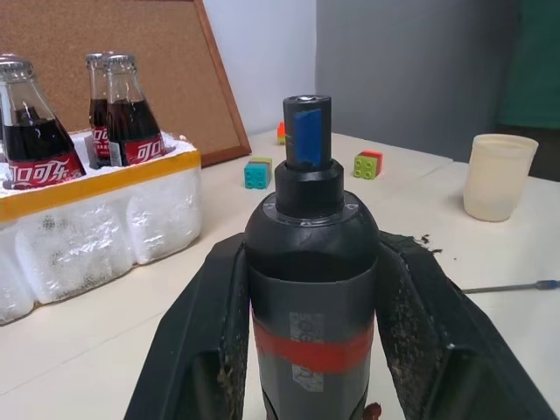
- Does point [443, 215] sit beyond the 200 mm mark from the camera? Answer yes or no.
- yes
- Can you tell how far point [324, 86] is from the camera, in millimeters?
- It's 931 mm away.
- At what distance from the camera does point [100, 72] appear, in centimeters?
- 34.1 cm from the camera.
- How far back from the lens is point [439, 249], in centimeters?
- 34.7 cm from the camera.
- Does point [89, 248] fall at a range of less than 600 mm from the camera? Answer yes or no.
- yes
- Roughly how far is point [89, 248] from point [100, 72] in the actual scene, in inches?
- About 7.1 in apart.
